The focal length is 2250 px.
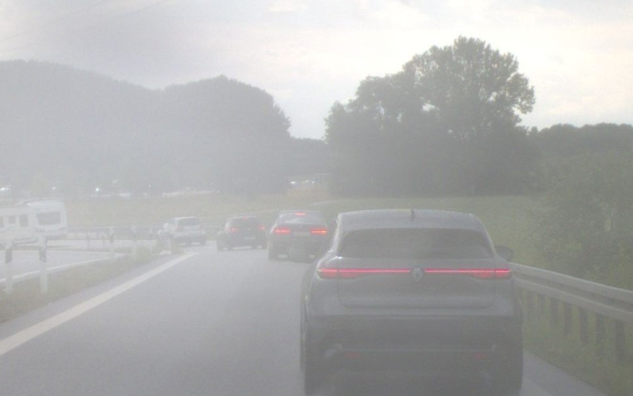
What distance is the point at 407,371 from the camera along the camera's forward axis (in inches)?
662

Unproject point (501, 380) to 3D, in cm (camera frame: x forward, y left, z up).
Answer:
(1685, -139, -136)

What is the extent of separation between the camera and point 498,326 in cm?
1681

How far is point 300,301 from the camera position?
1692 cm

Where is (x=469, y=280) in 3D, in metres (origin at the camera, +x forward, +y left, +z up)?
(16.85, -1.15, -0.61)

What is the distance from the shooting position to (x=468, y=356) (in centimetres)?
1684

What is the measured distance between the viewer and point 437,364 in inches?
662

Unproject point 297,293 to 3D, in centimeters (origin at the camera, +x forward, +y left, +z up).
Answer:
(1666, 14, -70)

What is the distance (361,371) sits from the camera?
16.8 m

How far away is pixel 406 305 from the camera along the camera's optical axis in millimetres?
16837

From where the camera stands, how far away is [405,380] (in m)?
16.8

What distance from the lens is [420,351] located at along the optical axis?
1677cm
